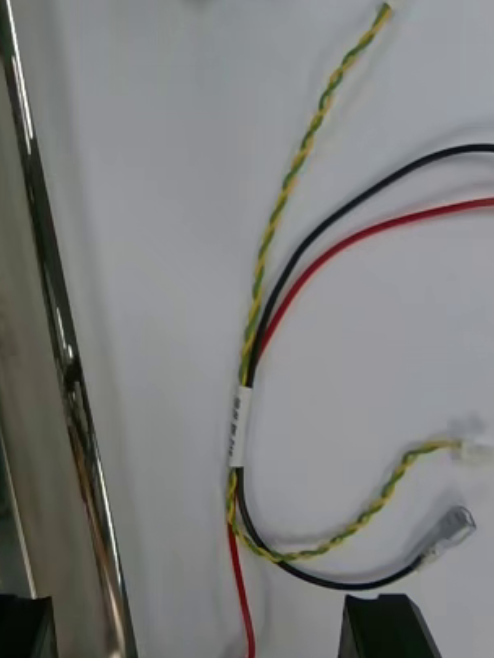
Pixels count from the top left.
(1) Give the depth of the point at (182,229) relative to the camera. (in millimetres)
Solution: About 164 millimetres
(2) Please report the distance between the lens and the point at (290,272). (in millimetres)
Solution: About 166 millimetres
(3) How far from the camera would you say the point at (472,252) is (millimetres)?
Solution: About 163 millimetres
(4) What's the range from the camera to the point at (322,176) (millimetres)?
Solution: About 159 millimetres
(5) how far away is the point at (322,176) from the point at (433,431)
(in millimetres)
Solution: About 74 millimetres
(6) What's the length of the vector from the point at (238,507) to the point at (182,229) (millimetres)?
Solution: About 79 millimetres
(7) Find the distance between the point at (238,507) and the camera. (in millimetres)
Solution: About 183 millimetres
